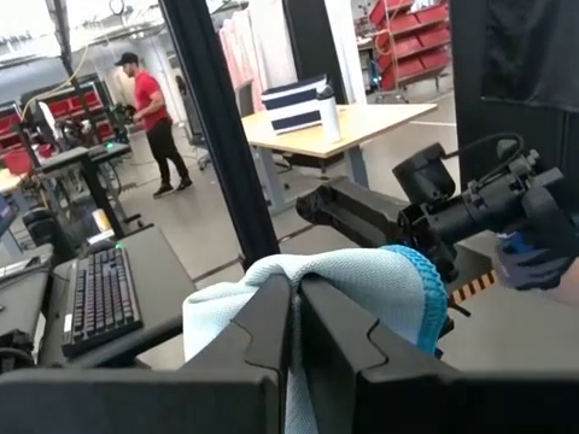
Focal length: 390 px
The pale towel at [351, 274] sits 0.11 m from the camera.
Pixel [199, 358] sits 0.06 m from the camera.
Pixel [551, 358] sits 1.61 m from the camera.
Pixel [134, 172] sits 4.81 m from the camera.
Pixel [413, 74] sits 3.88 m from the camera.
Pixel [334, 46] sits 3.35 m from the camera.
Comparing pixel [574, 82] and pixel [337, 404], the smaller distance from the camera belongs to pixel [337, 404].
